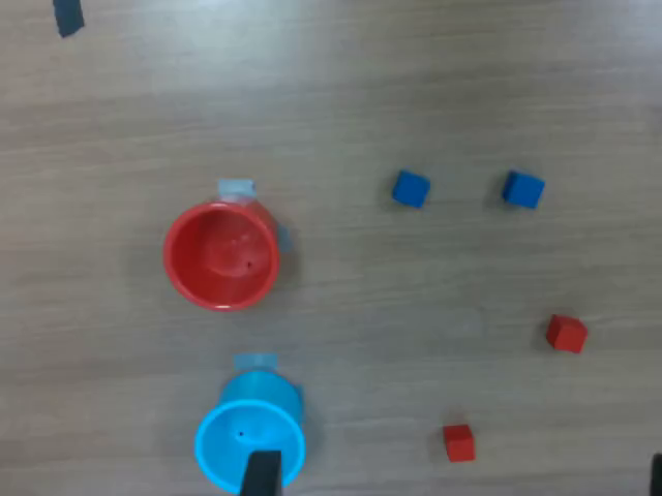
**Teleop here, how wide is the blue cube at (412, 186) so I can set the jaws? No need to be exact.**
3 centimetres.

